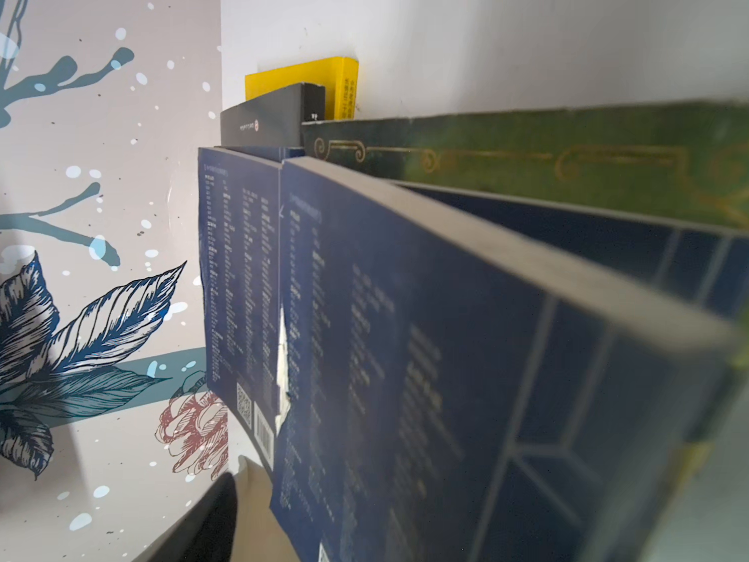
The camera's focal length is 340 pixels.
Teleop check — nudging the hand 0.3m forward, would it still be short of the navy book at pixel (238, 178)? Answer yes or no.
No.
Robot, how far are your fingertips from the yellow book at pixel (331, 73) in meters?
0.185
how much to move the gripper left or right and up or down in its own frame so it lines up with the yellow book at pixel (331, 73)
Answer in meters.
left: 0.009 / up: 0.107
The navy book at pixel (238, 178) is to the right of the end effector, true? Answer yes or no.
No.
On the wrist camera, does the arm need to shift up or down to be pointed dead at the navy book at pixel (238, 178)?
up
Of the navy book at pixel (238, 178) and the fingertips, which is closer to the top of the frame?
The navy book at pixel (238, 178).
